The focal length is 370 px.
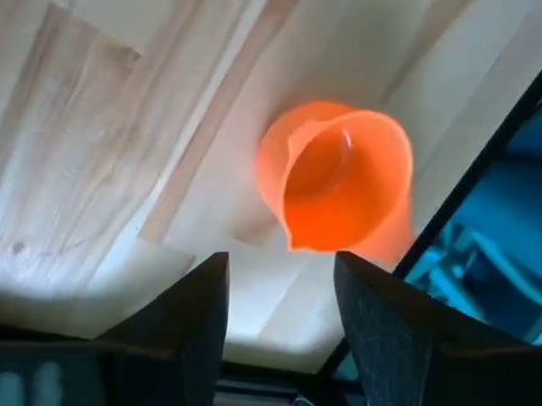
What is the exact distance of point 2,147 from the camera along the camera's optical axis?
17.4cm

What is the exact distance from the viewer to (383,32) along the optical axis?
233 millimetres

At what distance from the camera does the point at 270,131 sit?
220 mm

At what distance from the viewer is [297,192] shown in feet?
0.828

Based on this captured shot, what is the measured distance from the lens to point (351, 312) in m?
0.093

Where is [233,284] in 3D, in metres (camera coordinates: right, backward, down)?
(-0.029, -0.273, 0.061)

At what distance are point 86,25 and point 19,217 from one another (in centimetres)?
10.7

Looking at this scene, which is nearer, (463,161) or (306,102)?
(306,102)

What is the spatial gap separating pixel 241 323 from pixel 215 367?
0.722ft

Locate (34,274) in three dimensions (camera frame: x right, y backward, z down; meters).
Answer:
(-0.141, -0.209, 0.043)

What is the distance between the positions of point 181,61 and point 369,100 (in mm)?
129

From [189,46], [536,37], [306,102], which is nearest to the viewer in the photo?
[189,46]

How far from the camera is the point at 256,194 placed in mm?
247

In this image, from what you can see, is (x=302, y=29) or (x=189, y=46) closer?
(x=189, y=46)

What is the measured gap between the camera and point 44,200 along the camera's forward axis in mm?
193

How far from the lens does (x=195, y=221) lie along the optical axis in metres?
0.237

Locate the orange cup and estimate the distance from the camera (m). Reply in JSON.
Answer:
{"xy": [341, 186], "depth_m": 0.253}

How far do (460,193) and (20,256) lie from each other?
0.338 meters
